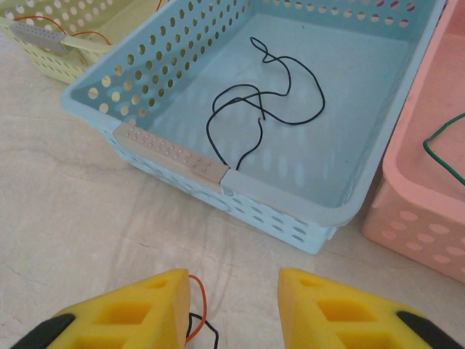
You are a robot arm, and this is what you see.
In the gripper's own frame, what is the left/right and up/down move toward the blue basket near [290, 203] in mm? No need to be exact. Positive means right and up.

(27, 1)

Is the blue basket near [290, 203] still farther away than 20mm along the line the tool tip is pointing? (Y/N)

Y.

